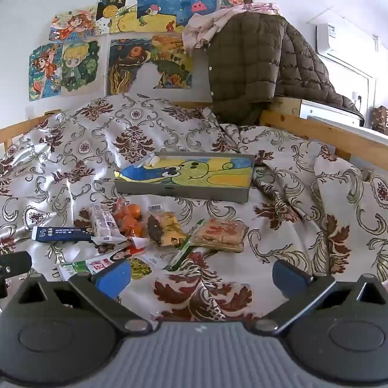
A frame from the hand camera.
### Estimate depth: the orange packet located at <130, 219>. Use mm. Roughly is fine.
Depth: 426 mm.

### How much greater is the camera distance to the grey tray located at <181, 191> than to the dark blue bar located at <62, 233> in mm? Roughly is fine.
The grey tray located at <181, 191> is 170 mm farther back.

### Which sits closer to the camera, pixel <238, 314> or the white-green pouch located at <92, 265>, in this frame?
Should be pixel <238, 314>.

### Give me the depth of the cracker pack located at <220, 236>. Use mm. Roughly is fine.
Looks like 358 mm.

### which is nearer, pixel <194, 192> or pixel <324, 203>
Pretty sure it's pixel <324, 203>.

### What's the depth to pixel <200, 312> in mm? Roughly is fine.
I'd estimate 234 mm.

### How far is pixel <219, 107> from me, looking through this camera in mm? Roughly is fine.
The depth is 1082 mm.

